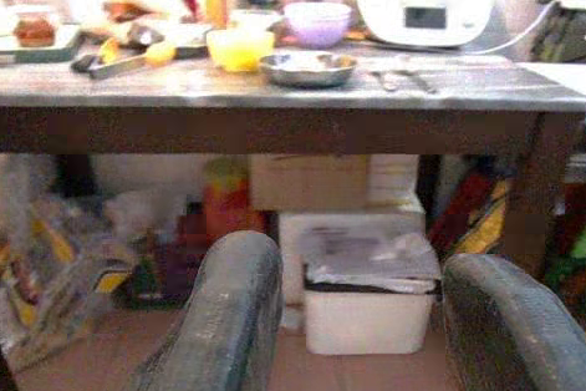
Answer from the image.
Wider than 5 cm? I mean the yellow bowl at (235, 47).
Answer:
Yes.
